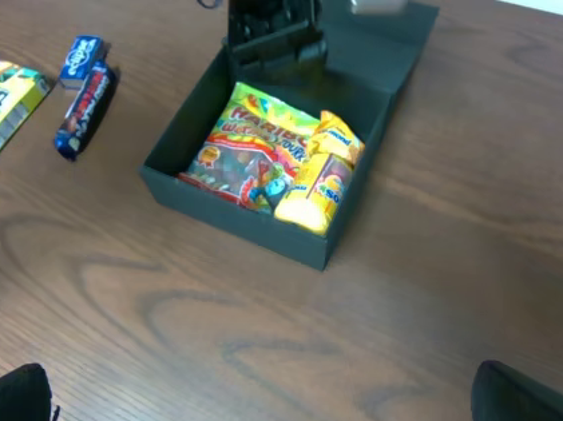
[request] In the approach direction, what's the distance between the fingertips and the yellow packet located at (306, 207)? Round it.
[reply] 31 cm.
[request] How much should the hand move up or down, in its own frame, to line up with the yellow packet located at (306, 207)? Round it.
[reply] Down: 7 cm.
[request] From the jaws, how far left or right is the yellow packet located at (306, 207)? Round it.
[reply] Right: 5 cm.
